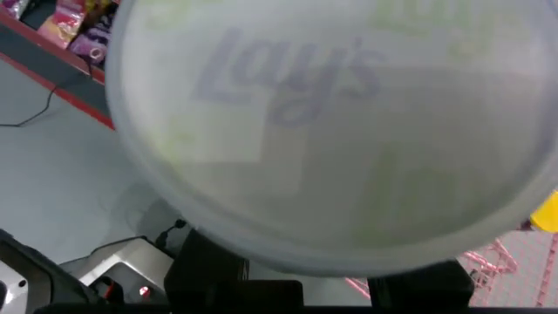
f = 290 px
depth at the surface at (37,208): 44.2 inches
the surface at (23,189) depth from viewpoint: 45.0 inches
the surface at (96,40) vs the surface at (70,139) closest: the surface at (96,40)
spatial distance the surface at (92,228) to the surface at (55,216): 6.1 inches
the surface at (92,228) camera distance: 44.1 inches
